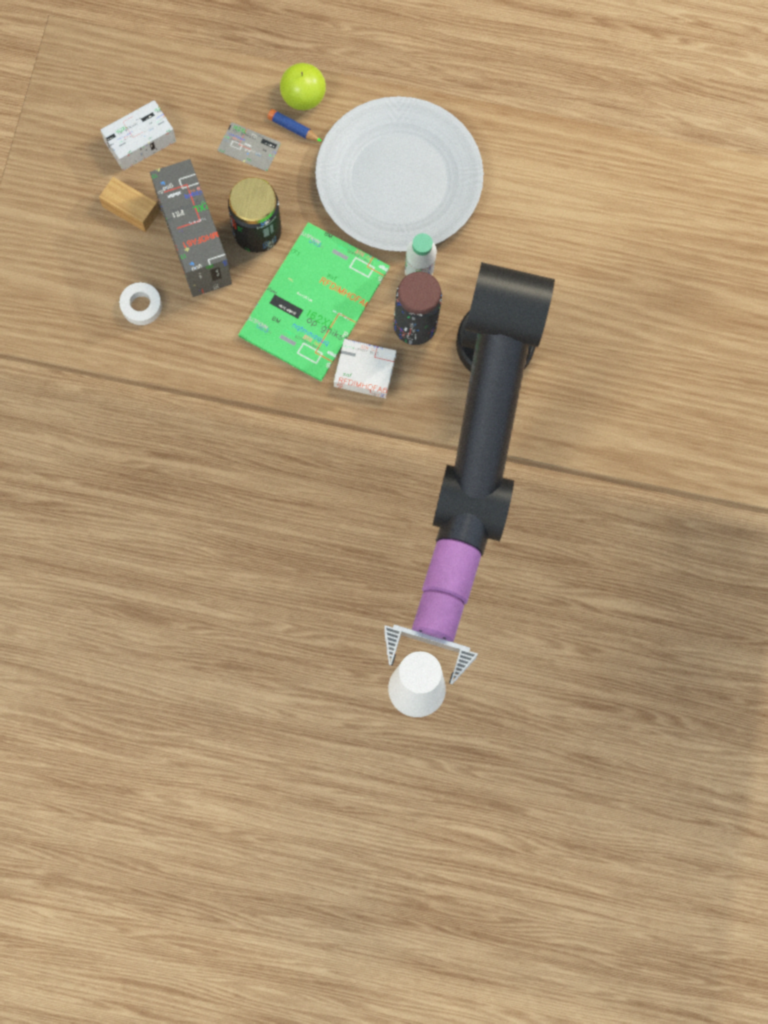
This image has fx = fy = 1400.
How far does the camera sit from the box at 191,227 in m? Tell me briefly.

Looks like 2.1m.

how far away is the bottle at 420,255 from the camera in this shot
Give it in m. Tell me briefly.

Around 2.1m.

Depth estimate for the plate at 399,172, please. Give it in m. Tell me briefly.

The depth is 2.2m.

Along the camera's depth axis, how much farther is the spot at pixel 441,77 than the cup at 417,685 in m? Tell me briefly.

Looks like 1.1m.

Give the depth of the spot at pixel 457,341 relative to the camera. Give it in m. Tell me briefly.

Roughly 2.1m.

